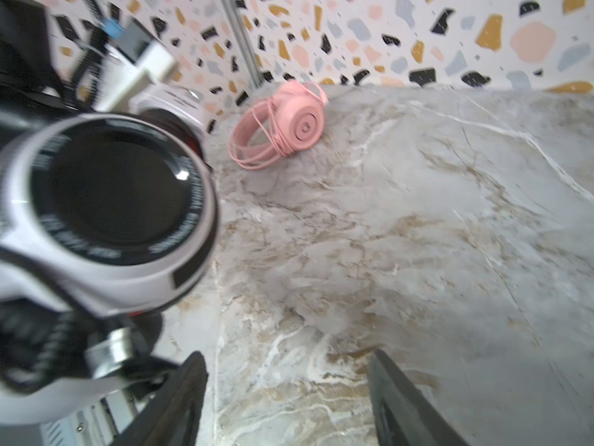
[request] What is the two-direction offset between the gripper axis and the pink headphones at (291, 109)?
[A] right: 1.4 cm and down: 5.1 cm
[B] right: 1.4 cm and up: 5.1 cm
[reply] [B] right: 1.4 cm and up: 5.1 cm
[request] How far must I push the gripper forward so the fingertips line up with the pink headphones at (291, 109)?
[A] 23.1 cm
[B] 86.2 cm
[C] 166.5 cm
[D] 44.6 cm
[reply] [D] 44.6 cm
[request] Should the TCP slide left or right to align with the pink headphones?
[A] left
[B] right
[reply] [B] right
